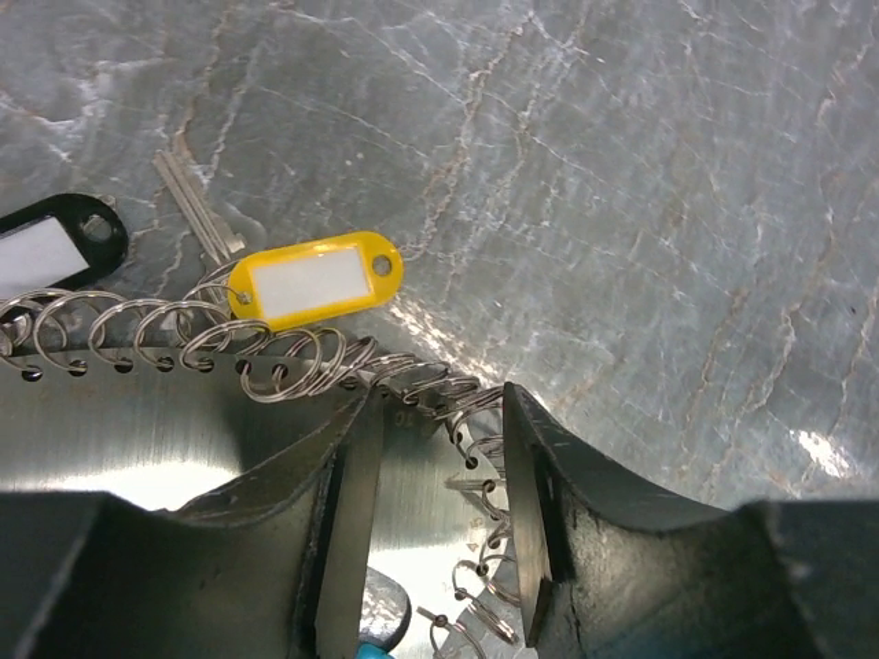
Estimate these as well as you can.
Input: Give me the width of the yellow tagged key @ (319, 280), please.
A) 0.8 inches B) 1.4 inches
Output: A
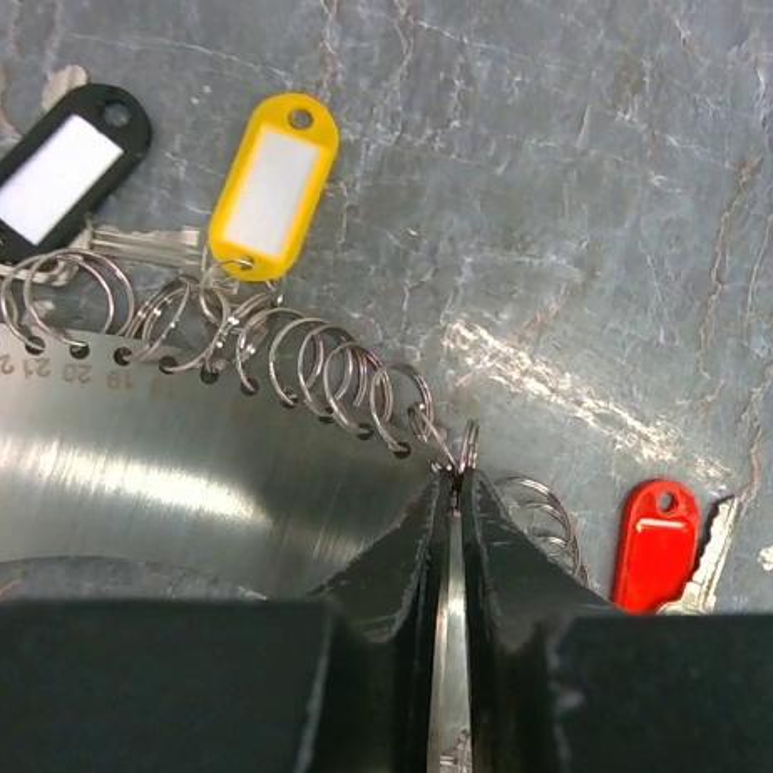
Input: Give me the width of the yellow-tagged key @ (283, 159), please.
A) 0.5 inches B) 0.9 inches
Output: B
